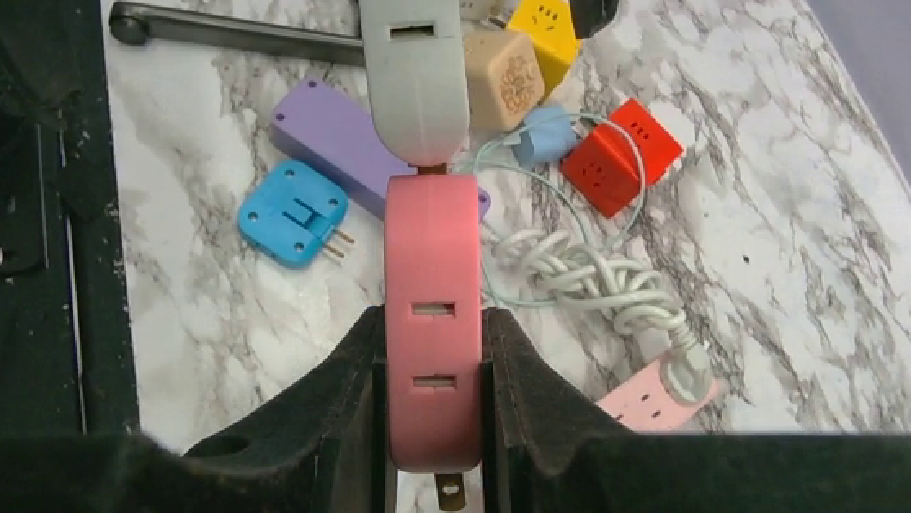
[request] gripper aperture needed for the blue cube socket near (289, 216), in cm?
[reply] 5.7 cm
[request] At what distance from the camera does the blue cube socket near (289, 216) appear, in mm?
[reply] 425 mm
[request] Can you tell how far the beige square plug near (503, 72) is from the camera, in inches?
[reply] 17.9 in
